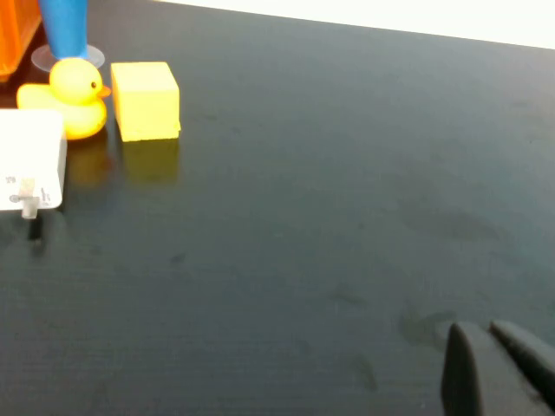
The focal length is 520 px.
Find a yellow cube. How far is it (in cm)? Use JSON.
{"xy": [146, 100], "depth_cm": 33.0}
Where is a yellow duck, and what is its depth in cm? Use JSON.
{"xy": [75, 100], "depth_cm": 32.2}
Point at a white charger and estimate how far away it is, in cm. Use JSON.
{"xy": [30, 169], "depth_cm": 27.0}
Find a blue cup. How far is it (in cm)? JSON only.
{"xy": [65, 29], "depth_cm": 38.4}
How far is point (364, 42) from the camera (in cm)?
54.5
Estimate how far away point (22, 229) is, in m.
0.272
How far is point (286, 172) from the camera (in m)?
0.348
